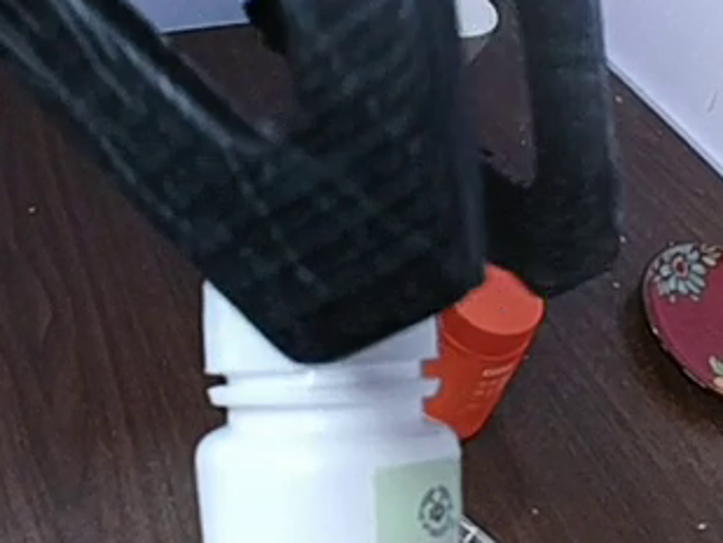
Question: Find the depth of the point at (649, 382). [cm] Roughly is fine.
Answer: Around 52 centimetres.

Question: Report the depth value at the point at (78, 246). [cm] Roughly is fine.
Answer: Around 51 centimetres.

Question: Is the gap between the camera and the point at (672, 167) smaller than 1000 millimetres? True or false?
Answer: True

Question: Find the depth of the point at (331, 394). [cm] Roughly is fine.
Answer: I'd say 8 centimetres.

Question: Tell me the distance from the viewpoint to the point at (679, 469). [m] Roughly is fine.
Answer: 0.48 metres or so.

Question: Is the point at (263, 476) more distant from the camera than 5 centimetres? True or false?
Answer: True

